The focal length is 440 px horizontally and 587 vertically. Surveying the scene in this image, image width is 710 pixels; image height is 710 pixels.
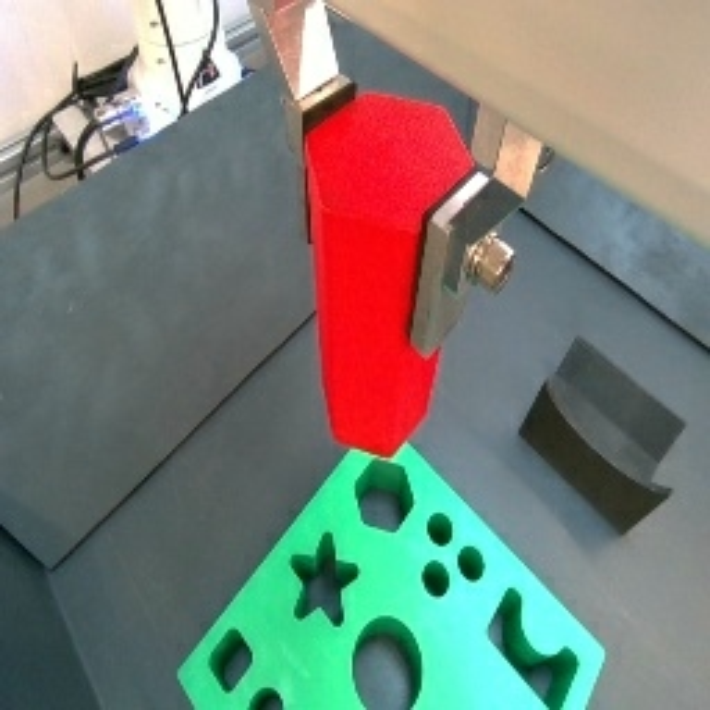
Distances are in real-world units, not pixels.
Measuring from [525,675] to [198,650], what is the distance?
25.9cm

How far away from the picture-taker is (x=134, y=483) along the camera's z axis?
419 mm

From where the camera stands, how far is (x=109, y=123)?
58.8 cm

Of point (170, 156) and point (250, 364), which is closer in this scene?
point (170, 156)

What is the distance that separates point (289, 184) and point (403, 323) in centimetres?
39.9

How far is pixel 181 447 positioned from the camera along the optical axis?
447 millimetres

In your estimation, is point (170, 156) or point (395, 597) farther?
point (170, 156)

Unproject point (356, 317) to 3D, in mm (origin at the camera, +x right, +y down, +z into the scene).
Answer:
(3, -9, 132)

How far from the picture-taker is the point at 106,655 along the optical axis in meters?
0.36

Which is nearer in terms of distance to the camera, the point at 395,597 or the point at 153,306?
the point at 395,597

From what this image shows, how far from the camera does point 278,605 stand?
33.3cm

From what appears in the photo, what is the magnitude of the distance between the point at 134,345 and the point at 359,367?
337 mm

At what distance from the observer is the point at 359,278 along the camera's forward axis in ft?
0.40

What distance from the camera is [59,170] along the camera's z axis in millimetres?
654

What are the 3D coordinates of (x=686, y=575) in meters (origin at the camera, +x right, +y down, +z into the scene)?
(0.312, 0.150, 0.395)

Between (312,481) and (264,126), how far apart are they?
0.29 metres

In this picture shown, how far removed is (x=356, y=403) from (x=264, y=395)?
0.33 metres

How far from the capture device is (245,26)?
83.8cm

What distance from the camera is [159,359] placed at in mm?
426

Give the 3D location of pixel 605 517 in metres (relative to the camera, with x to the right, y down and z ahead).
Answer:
(0.248, 0.114, 0.411)

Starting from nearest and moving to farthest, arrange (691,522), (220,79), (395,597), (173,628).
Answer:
1. (395,597)
2. (173,628)
3. (691,522)
4. (220,79)

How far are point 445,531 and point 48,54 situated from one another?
760 millimetres

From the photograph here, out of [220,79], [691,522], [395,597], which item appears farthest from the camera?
[220,79]
